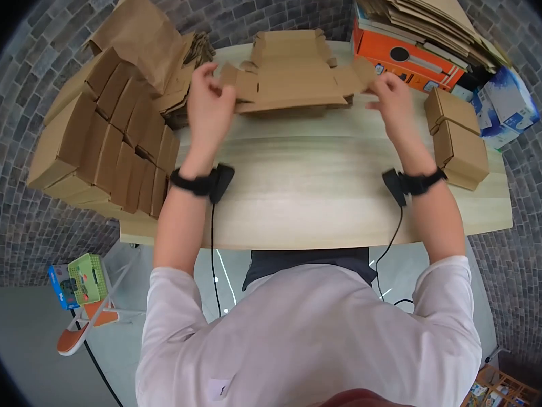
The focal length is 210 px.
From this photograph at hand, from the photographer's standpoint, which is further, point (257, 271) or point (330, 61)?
point (257, 271)

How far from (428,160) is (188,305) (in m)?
0.421

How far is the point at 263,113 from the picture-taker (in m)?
0.434

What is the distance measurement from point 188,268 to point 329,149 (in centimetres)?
36.4

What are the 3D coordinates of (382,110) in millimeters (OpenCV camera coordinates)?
(169, -143, 264)

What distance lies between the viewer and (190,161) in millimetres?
287

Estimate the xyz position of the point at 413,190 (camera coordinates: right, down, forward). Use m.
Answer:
(0.238, -0.022, 0.292)

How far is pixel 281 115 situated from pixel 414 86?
1.301 ft

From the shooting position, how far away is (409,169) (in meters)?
0.276

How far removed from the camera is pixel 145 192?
1.145 feet

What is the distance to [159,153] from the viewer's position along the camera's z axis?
1.283ft

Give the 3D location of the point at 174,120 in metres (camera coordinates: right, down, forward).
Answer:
(-0.233, -0.198, 0.435)

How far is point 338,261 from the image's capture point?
1.609 ft

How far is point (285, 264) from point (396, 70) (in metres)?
0.593

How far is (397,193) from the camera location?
0.324 metres

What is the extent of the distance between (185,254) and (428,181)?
0.411m

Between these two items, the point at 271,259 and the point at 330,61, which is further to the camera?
the point at 271,259

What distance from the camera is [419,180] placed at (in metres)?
0.271

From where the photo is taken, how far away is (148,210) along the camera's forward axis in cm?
35.8

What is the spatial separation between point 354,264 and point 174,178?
0.459m
